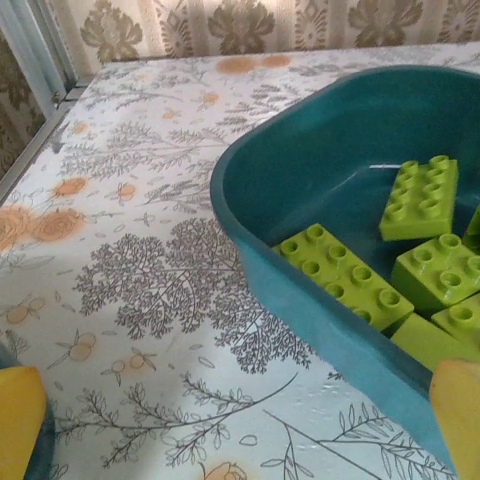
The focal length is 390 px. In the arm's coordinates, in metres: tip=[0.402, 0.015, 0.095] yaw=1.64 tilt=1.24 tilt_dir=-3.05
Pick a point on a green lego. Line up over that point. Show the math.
Green lego: at (419, 209)
Going straight down, the gripper lands at: (254, 472)
Error right in the picture: about 0.089 m
Error up in the picture: about 0.103 m
Picture right, in the arm's axes = (cos(yaw), sin(yaw)) = (cos(1.64), sin(1.64)) = (-0.069, 0.998)
Picture up, in the arm's axes = (-sin(yaw), cos(yaw)) = (-0.998, -0.069)
Move = error right * picture right + error up * picture up = 0.089 * (-0.069, 0.998) + 0.103 * (-0.998, -0.069) = (-0.109, 0.082) m
Goal = tip + move = (0.402, 0.015) + (-0.109, 0.082) = (0.293, 0.097) m
Length of the move = sqrt((-0.109)^2 + 0.082^2) = 0.136 m
Lined up to begin with (within 0.02 m)? 0.136 >= 0.02, so no
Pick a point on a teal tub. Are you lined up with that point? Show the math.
Teal tub: at (321, 164)
Going straight down, the gripper lands at: (254, 472)
Error right in the picture: about 0.048 m
Error up in the picture: about 0.143 m
Picture right, in the arm's axes = (cos(yaw), sin(yaw)) = (cos(1.64), sin(1.64)) = (-0.069, 0.998)
Picture up, in the arm's axes = (-sin(yaw), cos(yaw)) = (-0.998, -0.069)
Move = error right * picture right + error up * picture up = 0.048 * (-0.069, 0.998) + 0.143 * (-0.998, -0.069) = (-0.146, 0.038) m
Goal = tip + move = (0.402, 0.015) + (-0.146, 0.038) = (0.256, 0.053) m
Length of the move = sqrt((-0.146)^2 + 0.038^2) = 0.151 m
Lined up (within 0.02 m)? 0.151 >= 0.02, so no
